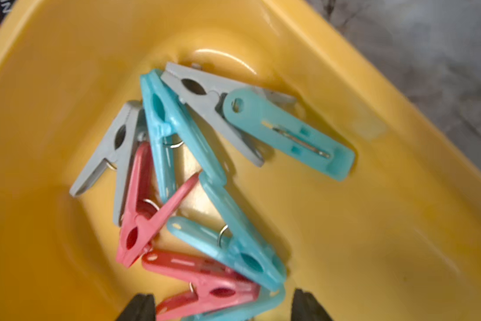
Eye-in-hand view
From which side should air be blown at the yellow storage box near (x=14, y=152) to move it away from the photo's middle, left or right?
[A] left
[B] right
B
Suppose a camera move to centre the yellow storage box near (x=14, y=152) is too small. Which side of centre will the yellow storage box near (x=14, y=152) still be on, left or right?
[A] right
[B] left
B
